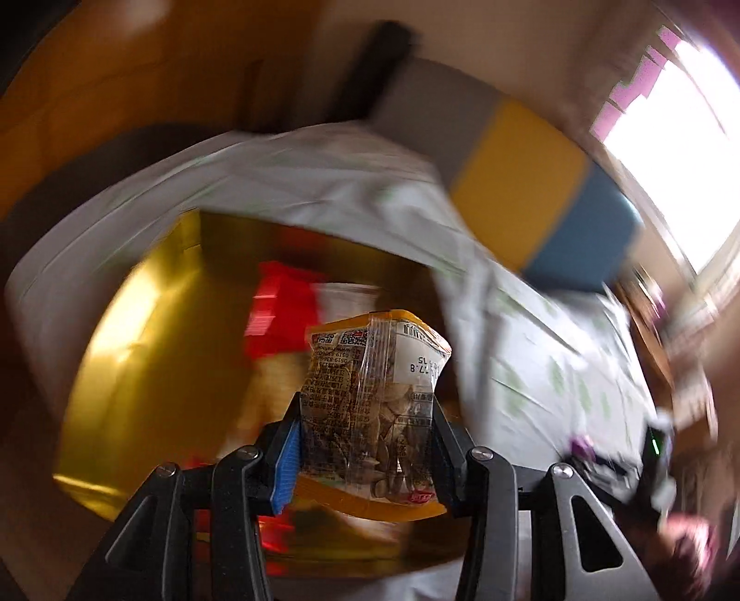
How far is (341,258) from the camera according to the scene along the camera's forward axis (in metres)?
0.28

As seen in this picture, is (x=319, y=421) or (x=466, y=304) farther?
(x=466, y=304)

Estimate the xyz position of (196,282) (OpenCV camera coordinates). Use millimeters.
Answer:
(-162, -39, 240)

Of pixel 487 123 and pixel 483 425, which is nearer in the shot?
pixel 483 425

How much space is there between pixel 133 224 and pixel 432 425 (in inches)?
15.12

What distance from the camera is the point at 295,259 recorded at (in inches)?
11.09

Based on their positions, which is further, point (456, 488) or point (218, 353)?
point (218, 353)

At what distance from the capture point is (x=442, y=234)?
0.45 meters

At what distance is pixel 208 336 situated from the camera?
0.21m

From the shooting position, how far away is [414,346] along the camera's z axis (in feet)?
0.35

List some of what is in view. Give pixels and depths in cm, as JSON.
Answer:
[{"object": "gold box", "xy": [139, 361], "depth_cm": 17.8}, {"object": "seed pack", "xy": [370, 398], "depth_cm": 9.9}]

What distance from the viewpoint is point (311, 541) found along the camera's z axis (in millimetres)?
149

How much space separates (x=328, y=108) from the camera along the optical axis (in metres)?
1.04

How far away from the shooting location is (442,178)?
2.773 feet

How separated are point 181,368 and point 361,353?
168mm

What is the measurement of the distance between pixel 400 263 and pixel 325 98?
1.23 meters

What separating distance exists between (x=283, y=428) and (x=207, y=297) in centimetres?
19.7

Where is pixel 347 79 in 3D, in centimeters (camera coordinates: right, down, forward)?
(-6.0, -92.3, 78.6)
